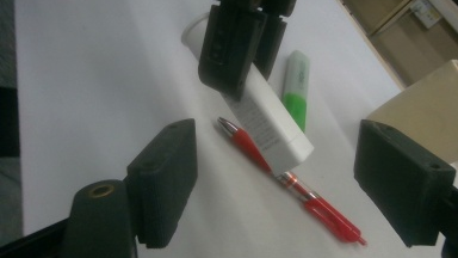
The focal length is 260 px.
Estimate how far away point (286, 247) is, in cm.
17.2
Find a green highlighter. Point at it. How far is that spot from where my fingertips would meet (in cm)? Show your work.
Where the fingertips would meet: at (272, 133), depth ≈ 11.2 cm
Green highlighter: at (297, 88), depth ≈ 25.7 cm
Ahead = object depth − fingertip depth = 25.7 − 11.2 = 14.5 cm
Right of the fingertips ≈ 3.6 cm
Down from the fingertips ≈ -3.5 cm
Total distance = √(ahead² + right² + down²) = √(14.5² + 3.6² + (-3.5)²) = 15.3 cm
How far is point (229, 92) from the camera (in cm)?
12.3
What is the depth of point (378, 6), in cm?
157.6
